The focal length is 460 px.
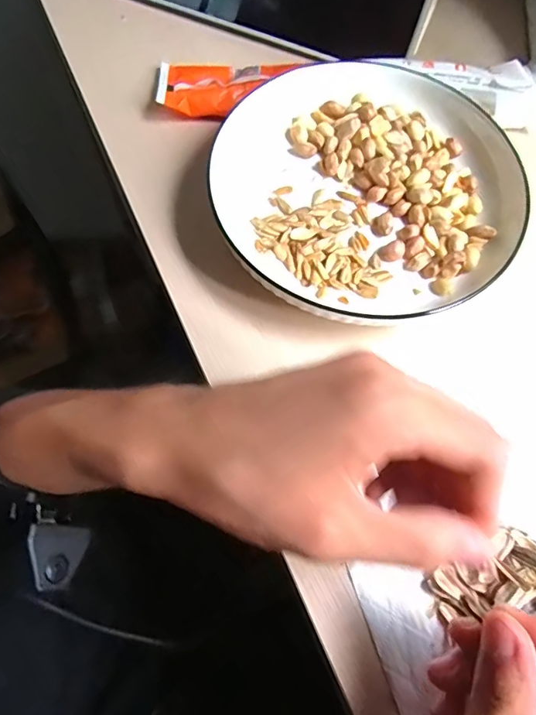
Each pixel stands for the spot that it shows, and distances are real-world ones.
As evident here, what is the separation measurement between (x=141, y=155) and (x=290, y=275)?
141mm

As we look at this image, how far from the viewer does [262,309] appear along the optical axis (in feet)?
0.89

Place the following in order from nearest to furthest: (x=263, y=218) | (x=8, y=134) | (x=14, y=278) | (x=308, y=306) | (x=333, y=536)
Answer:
(x=333, y=536) < (x=308, y=306) < (x=263, y=218) < (x=8, y=134) < (x=14, y=278)

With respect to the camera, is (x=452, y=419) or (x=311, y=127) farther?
(x=311, y=127)

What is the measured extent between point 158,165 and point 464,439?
26.0 centimetres

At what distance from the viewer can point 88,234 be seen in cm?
88.3

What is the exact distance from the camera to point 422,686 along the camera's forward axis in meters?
0.20

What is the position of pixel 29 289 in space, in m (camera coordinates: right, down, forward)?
(-0.475, -0.135, 0.918)

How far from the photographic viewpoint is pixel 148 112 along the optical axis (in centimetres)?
32.3

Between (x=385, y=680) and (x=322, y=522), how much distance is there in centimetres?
11.4

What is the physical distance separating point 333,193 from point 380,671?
26.0cm

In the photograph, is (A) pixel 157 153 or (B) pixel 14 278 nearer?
(A) pixel 157 153

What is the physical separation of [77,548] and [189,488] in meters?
0.09

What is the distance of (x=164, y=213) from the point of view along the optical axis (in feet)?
0.98

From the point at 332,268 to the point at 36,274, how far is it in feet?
2.69

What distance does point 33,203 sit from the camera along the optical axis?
837 millimetres

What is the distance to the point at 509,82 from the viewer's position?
12.46 inches

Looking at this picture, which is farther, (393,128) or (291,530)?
(393,128)

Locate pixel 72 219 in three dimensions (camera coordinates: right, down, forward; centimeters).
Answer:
(-36.6, -25.9, 86.1)

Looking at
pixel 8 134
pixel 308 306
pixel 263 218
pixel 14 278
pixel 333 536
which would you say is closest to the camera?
pixel 333 536

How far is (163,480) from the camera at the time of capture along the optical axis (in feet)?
0.55

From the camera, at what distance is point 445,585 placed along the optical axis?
8.41 inches

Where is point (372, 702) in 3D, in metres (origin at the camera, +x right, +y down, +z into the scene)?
(0.046, 0.152, 0.204)
